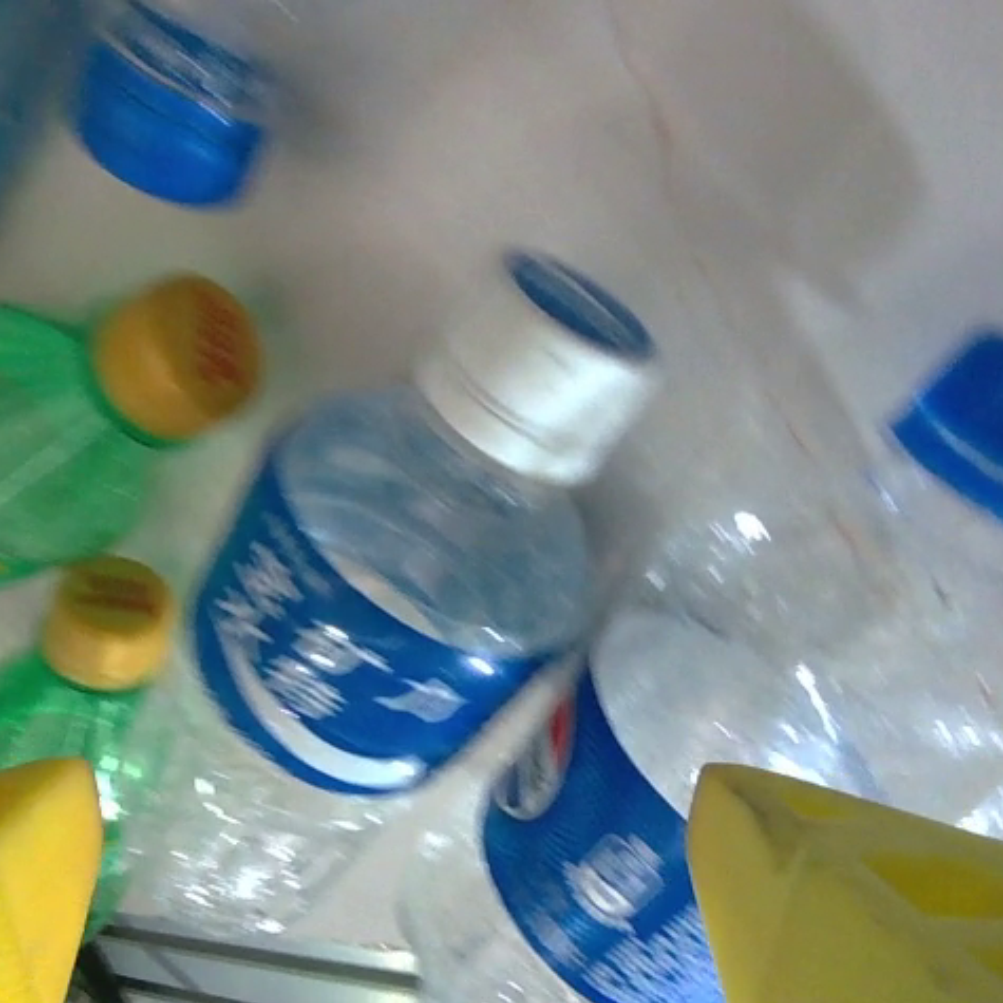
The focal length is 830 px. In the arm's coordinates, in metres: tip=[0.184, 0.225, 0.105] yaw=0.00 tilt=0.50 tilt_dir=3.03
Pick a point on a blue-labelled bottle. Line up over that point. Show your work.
Blue-labelled bottle: pixel (400, 575)
Where the gripper would land: (537, 616)
Offset right in the picture: about -0.017 m
Offset up in the picture: about 0.009 m
Picture right, in the arm's axes = (cos(yaw), sin(yaw)) = (cos(0.00), sin(0.00)) = (1.000, 0.000)
Picture up, in the arm's axes = (-sin(yaw), cos(yaw)) = (0.000, 1.000)
Move = offset right * picture right + offset up * picture up = -0.017 * (1.000, 0.000) + 0.009 * (0.000, 1.000) = (-0.017, 0.009) m
Goal = tip + move = (0.184, 0.225) + (-0.017, 0.009) = (0.167, 0.234) m
Length of the move = sqrt((-0.017)^2 + 0.009^2) = 0.019 m
Lined up before moving (within 0.02 m)? 0.019 < 0.02, so yes
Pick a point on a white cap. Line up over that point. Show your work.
White cap: pixel (541, 379)
Where the gripper would land: (537, 616)
Offset right in the picture: about 0.000 m
Offset up in the picture: about 0.040 m
Picture right, in the arm's axes = (cos(yaw), sin(yaw)) = (cos(0.00), sin(0.00)) = (1.000, 0.000)
Picture up, in the arm's axes = (-sin(yaw), cos(yaw)) = (0.000, 1.000)
Move = offset right * picture right + offset up * picture up = 0.000 * (1.000, 0.000) + 0.040 * (0.000, 1.000) = (0.000, 0.040) m
Goal = tip + move = (0.184, 0.225) + (0.000, 0.040) = (0.184, 0.265) m
Length of the move = sqrt(0.000^2 + 0.040^2) = 0.040 m
Lined up before moving (within 0.02 m)? 0.040 >= 0.02, so no
